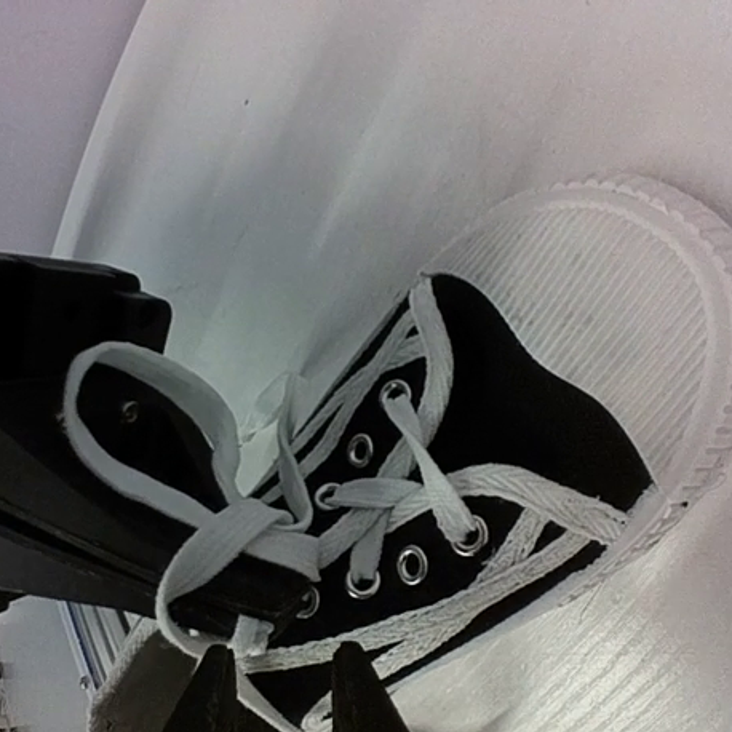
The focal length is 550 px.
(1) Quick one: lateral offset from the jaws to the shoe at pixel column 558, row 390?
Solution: 5.2 cm right
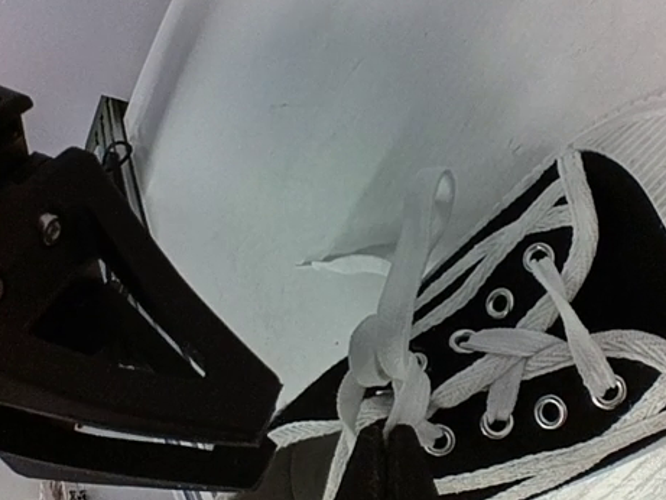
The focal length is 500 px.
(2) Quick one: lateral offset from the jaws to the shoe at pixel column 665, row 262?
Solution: 6.4 cm right
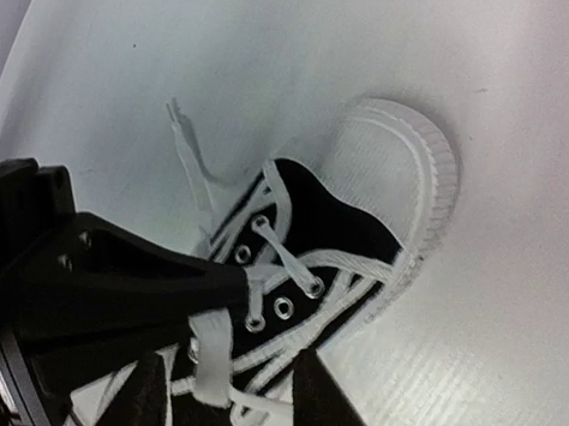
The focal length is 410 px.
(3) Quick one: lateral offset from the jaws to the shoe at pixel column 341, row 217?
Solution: 4.3 cm right
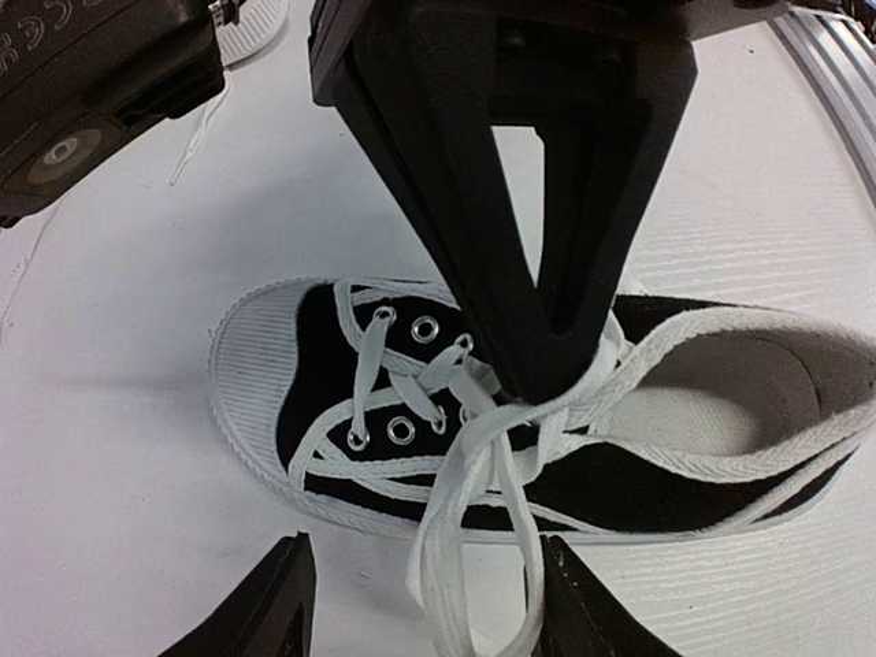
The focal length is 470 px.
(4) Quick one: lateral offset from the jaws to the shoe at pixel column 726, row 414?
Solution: 10.0 cm right
